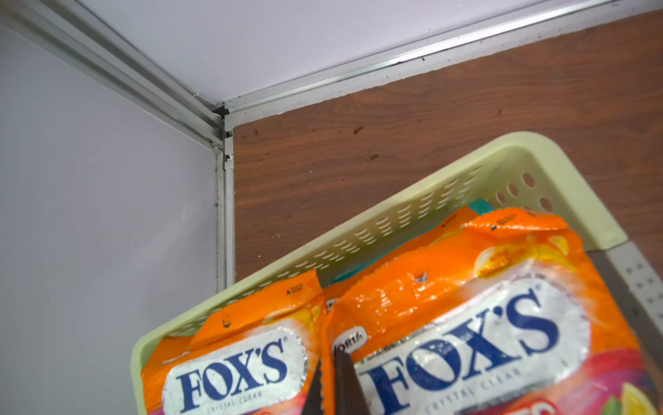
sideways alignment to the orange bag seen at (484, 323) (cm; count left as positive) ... -5.5
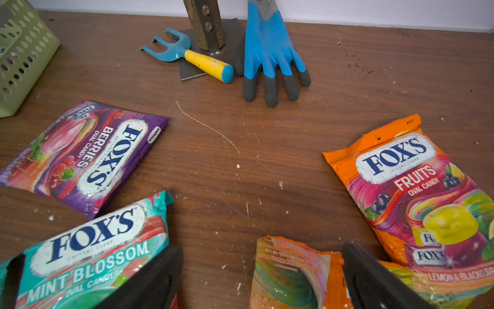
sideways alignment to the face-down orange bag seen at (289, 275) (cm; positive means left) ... -2.9
